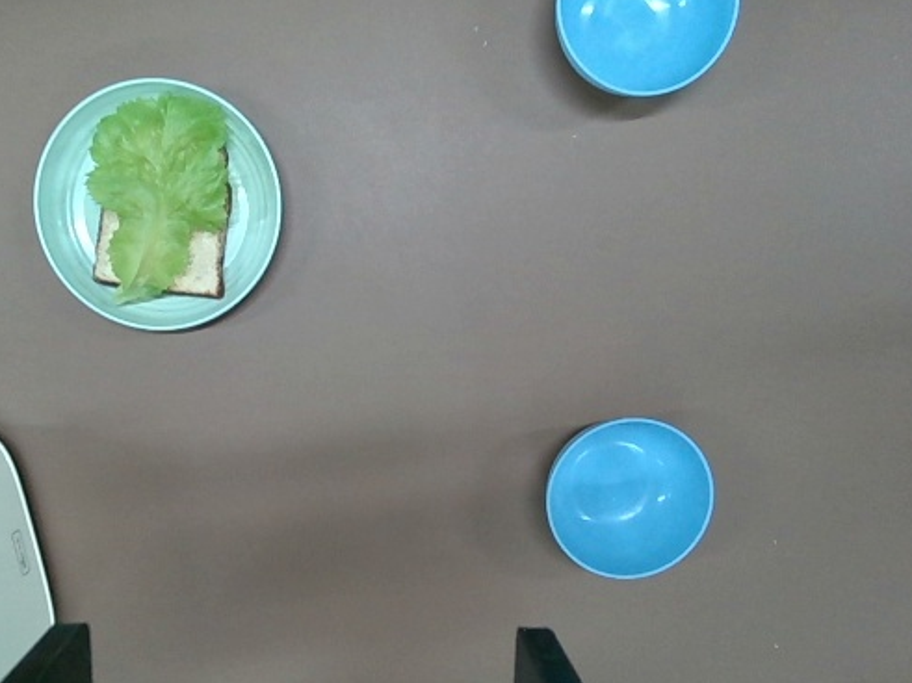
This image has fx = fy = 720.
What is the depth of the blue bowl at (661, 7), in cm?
51.8
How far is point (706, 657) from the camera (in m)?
0.644
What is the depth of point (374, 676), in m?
0.649
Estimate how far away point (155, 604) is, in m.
0.641
